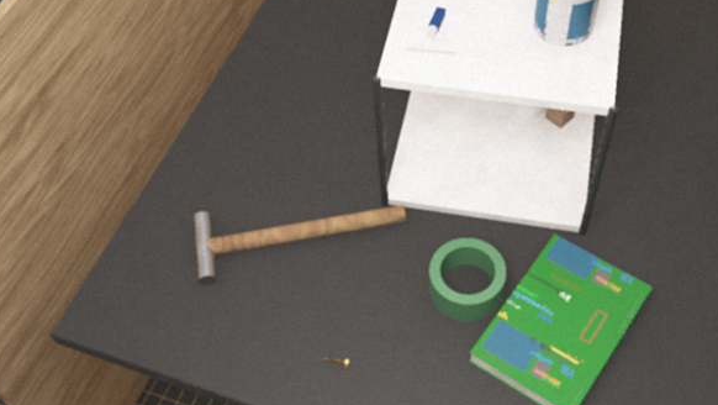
Is the distance from the camera to the spot at pixel (222, 56) greater than the distance to the plug at pixel (436, 22)? Write 1 for yes and 0 for no.
1
Give me the direct distance from the book at pixel (560, 327) to the plug at pixel (436, 22). I need it in centimetres. Tell me briefly.
Approximately 44 cm.
Estimate how far from the lens the book at pixel (560, 327) is. I need it in centimetres. Tell me briefly.
The book at pixel (560, 327) sits about 123 cm away.
How far is the spot at pixel (524, 348) from where the picture was taken (centimetres)? Tell me briefly.
121 cm or so.
Give me the range from the camera to the spot at pixel (529, 147). I need it in centimetres. Tell me briefly.
The depth is 141 cm.
Work out how far the spot at pixel (547, 29) is from the camera's viewpoint. I need it in centimetres. Tell me briefly.
115 cm or so.
